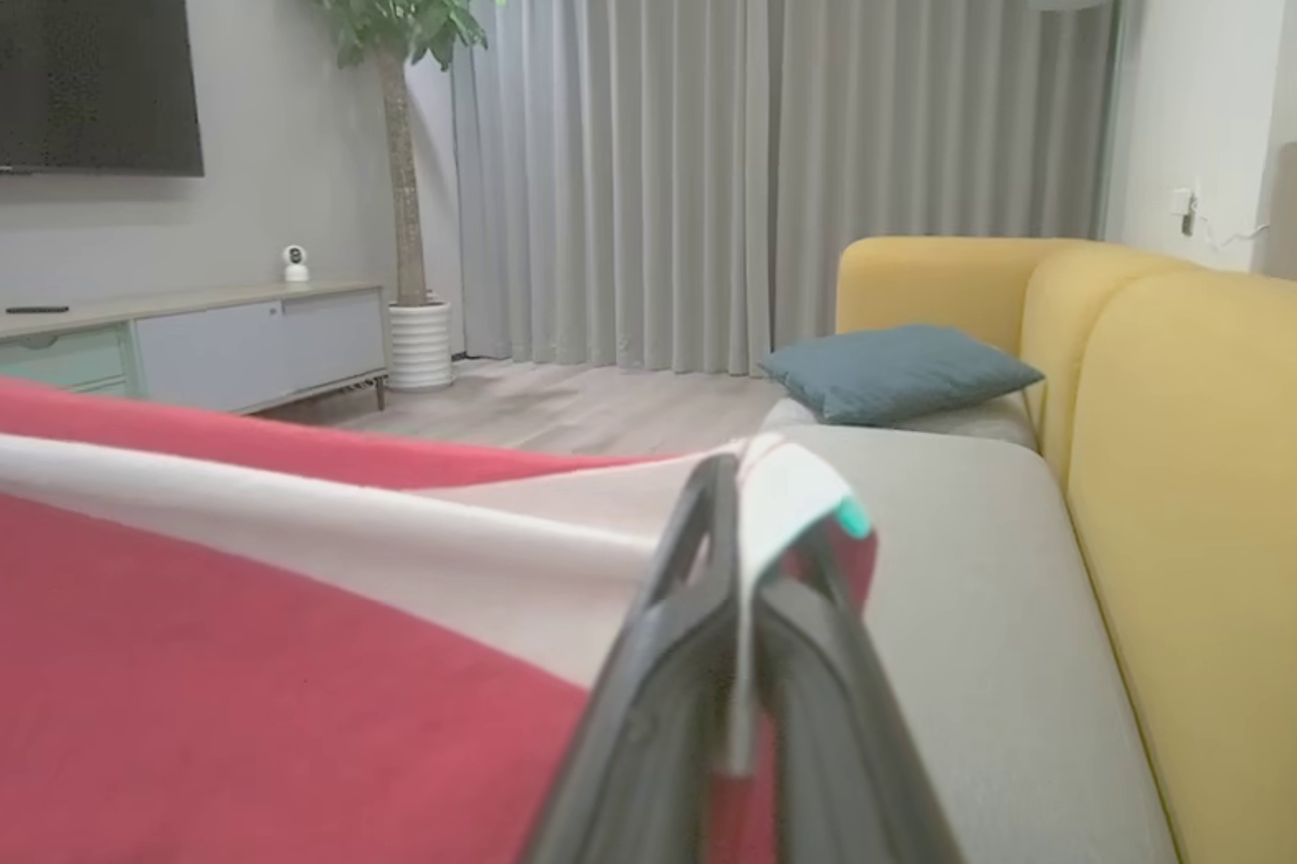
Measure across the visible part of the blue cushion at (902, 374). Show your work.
True size: about 48.5 cm
Opposite edges: (788, 389), (1019, 360)
Apparent size = sqrt((1019 - 788)^2 + (389 - 360)^2) = 233 px
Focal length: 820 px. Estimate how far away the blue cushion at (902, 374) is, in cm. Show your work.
Depth = focal length * true size / apparent size = 820 * 48.5 / 233 = 170.7 cm
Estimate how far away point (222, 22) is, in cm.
277.1
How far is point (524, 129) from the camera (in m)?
3.98
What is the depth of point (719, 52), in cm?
365.1
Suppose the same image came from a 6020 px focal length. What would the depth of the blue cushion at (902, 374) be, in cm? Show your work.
Depth = focal length * true size / apparent size = 6020 * 48.5 / 233 = 1253.1 cm
